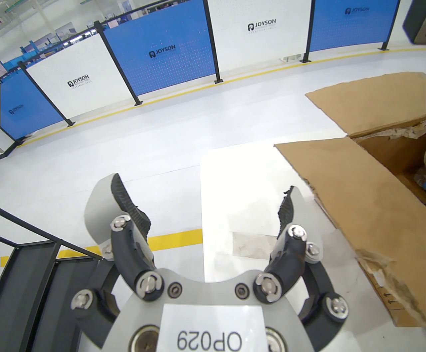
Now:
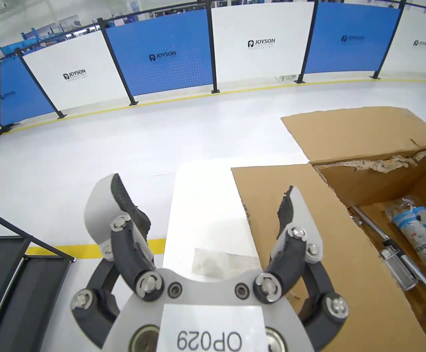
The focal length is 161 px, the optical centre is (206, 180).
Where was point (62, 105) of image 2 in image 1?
[70, 112]
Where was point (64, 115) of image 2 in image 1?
[72, 122]
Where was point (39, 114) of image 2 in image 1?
[49, 124]
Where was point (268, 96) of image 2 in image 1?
[273, 80]
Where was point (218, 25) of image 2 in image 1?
[216, 12]
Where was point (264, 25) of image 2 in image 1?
[263, 6]
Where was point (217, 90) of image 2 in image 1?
[221, 80]
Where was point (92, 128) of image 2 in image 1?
[102, 132]
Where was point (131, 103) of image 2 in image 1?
[136, 103]
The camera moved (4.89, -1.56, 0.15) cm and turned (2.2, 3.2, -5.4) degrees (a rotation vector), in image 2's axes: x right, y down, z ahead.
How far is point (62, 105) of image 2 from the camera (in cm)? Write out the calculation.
In image 1: (70, 112)
Lens distortion: too large to triangulate
Depth by eye ≈ 261.4 cm
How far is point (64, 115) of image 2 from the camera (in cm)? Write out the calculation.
In image 1: (72, 122)
Lens distortion: too large to triangulate
Depth by eye ≈ 267.8 cm
